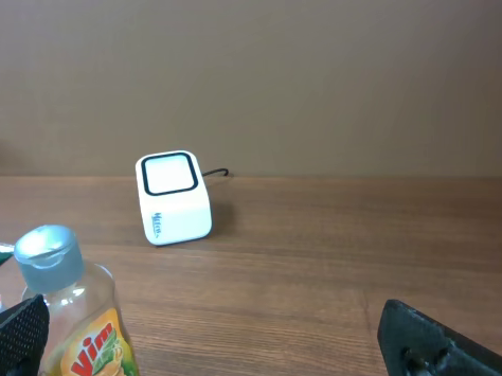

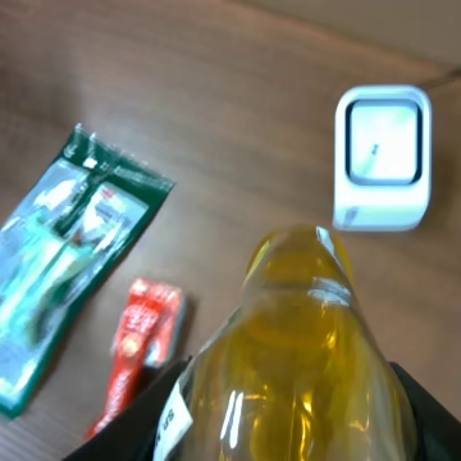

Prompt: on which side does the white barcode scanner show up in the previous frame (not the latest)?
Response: Left.

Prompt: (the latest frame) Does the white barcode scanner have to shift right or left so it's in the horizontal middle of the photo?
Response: Left.

